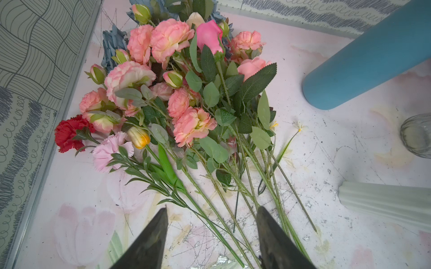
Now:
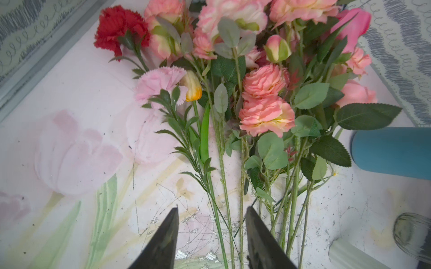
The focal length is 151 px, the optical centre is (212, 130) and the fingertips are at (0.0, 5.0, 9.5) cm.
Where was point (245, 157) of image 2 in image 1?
[204, 163]
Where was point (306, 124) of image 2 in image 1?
[222, 114]
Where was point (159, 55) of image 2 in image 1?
[106, 131]
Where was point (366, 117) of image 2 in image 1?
[256, 84]
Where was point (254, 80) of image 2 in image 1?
[169, 108]
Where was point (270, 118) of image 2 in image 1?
[190, 128]
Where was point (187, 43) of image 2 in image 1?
[113, 114]
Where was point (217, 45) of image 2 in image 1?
[133, 103]
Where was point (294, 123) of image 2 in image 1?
[213, 119]
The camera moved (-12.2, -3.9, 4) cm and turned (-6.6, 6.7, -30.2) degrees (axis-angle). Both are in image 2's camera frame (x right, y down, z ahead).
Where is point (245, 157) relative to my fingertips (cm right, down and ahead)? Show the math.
Match in image 1: (204, 163)
Lens distortion: small
With the camera's turn undone = (204, 163) rotated by (6.6, -6.7, 30.2) degrees = (176, 133)
Disparity in x = 176 - 245 = -69 px
Pixels from centre = 176 - 212 = -36 px
Depth = (focal length * move right - pixels from centre * move ahead) / disparity = (151 * (-12.2) - (-36) * 4) / (-69) = (-1842.2 - (-144)) / (-69) = -1698.2 / (-69) = 24.6 cm
Right of the camera ≈ 5.4 cm
Down from the camera ≈ 4.1 cm
From the fingertips = (right, down, depth) - fingertips = (5.4, 4.1, 24.6) - (0.0, 5.0, 9.5) = (5.4, -0.9, 15.1) cm
Between the fingers? no
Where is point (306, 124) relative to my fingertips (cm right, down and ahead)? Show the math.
Match in image 1: (222, 114)
Lens distortion: small
With the camera's turn undone = (222, 114) rotated by (6.6, -6.7, 30.2) degrees = (216, 100)
Disparity in x = 216 - 306 = -90 px
Pixels from centre = 216 - 212 = 4 px
Depth = (focal length * move right - pixels from centre * move ahead) / disparity = (151 * (-12.2) - 4 * 4) / (-90) = (-1842.2 - 16) / (-90) = -1858.2 / (-90) = 20.6 cm
Right of the camera = (x - centre x) * depth / focal length = (306 - 212) * 20.6 / 151 = 12.8 cm
Down from the camera = (y - centre y) * depth / focal length = (124 - 130) * 20.6 / 151 = -0.8 cm
From the fingertips = (right, down, depth) - fingertips = (12.8, -0.8, 20.6) - (0.0, 5.0, 9.5) = (12.8, -5.8, 11.1) cm
Between the fingers? no
